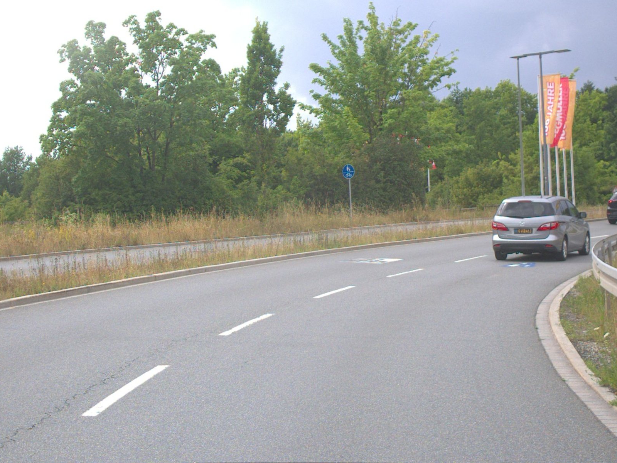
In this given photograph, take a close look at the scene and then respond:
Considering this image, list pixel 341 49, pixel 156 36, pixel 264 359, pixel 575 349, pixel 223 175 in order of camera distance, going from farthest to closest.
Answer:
pixel 341 49
pixel 223 175
pixel 156 36
pixel 575 349
pixel 264 359

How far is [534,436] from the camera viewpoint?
8959 mm

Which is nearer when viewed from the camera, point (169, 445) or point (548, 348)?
point (169, 445)

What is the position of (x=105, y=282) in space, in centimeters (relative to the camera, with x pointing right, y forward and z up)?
(-353, 2285, -87)

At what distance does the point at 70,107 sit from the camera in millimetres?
53817

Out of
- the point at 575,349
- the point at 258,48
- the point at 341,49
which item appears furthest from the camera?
the point at 341,49

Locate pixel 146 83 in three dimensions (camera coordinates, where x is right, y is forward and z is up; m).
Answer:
(-6.25, 50.80, 5.67)

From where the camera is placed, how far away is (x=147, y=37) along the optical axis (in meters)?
52.5

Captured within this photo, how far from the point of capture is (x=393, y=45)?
62.7 m

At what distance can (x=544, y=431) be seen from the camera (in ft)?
30.1

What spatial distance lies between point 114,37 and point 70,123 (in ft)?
13.1

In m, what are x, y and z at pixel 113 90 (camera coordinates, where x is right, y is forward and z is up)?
(-7.43, 50.13, 5.31)

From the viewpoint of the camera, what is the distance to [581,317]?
18179 mm

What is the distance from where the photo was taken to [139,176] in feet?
178

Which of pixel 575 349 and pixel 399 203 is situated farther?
pixel 399 203

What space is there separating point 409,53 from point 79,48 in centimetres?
1888

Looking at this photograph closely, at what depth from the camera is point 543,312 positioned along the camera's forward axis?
1899 centimetres

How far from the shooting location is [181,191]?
175 ft

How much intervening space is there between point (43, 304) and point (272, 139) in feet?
99.8

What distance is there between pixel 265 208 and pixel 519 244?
2553 cm

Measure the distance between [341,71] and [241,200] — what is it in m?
11.5

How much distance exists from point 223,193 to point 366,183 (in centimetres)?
814
